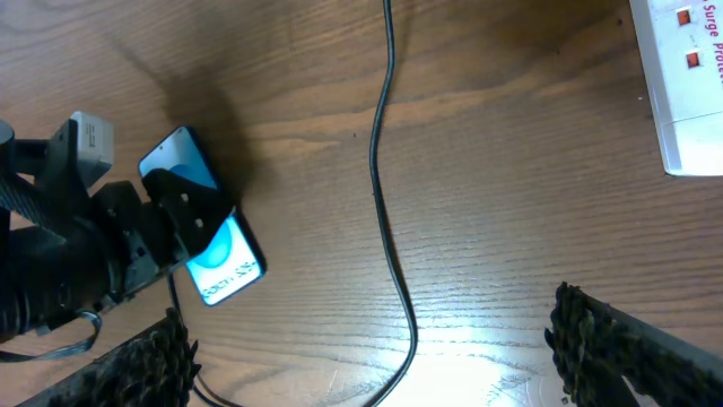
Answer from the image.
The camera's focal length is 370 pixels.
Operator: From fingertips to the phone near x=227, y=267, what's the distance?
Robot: Right now, the phone near x=227, y=267 is 25.5cm from the gripper tips.
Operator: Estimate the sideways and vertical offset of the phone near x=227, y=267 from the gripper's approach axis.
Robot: Aligning the claw with the phone near x=227, y=267 in gripper coordinates takes 11.6cm left and 11.5cm down.
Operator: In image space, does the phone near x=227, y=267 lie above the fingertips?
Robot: Yes.
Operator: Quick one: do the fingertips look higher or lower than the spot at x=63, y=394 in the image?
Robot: The fingertips are higher in the image.
